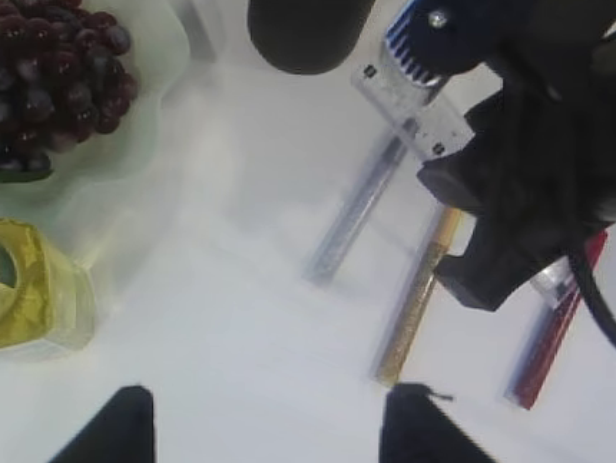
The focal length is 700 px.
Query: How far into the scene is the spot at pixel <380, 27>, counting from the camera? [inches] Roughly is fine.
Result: 20
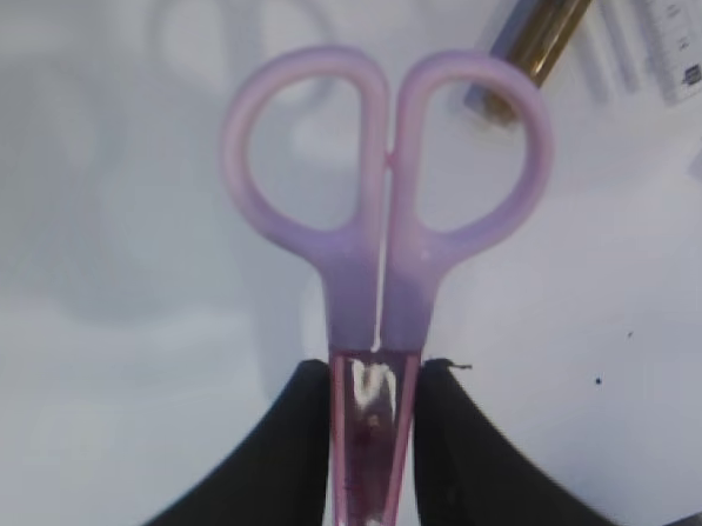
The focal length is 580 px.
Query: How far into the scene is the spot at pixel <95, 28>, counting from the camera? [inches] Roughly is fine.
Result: 6
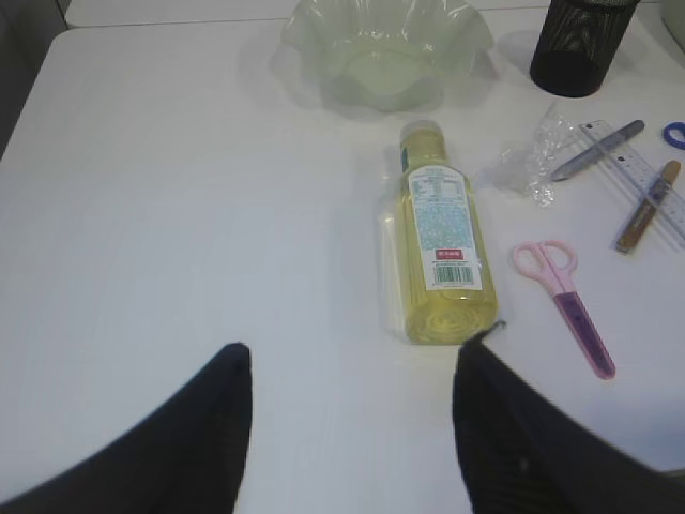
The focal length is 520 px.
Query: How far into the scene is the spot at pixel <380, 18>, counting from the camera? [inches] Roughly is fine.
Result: 25
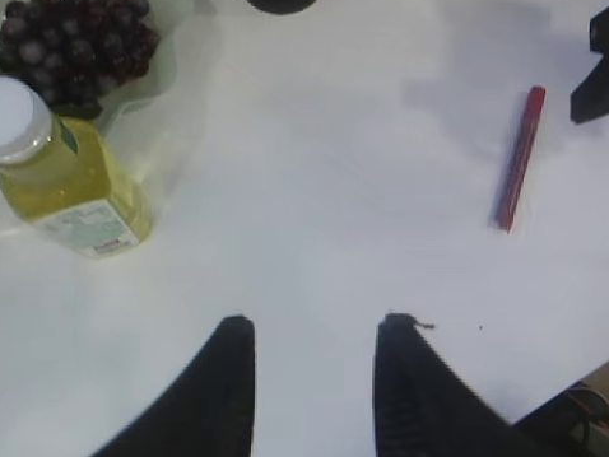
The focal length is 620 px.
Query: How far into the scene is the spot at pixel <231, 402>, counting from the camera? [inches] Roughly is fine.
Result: 4
